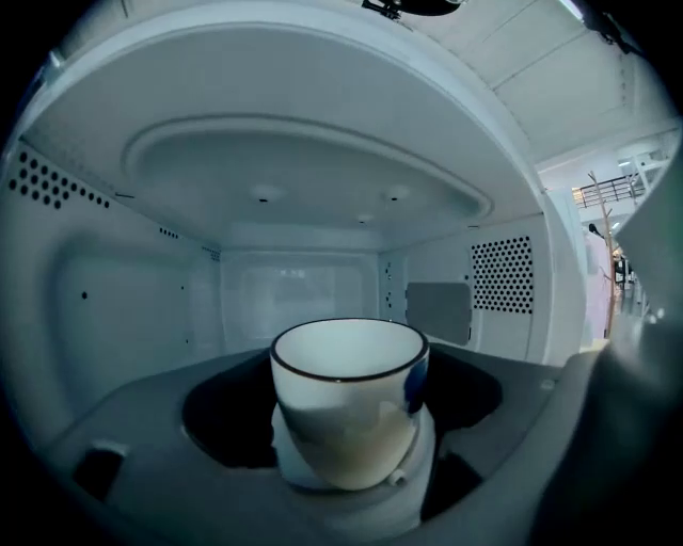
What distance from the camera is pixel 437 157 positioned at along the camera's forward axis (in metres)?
0.09

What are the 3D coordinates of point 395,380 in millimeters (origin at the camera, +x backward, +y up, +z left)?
(-53, -41, -20)

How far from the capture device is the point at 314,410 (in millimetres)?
54

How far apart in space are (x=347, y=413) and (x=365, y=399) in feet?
0.03

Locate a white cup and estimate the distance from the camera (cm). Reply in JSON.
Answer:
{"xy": [347, 400], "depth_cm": 5.1}

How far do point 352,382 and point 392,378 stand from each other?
0.050 ft

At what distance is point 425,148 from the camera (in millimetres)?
82

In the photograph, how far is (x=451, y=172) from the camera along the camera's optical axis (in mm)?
100

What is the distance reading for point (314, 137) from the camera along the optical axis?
0.08 m

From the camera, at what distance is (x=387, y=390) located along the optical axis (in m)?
0.05

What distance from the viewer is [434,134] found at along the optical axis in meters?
0.07

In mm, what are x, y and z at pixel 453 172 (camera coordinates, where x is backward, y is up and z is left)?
(-100, 78, -85)

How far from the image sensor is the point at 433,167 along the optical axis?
9.9cm
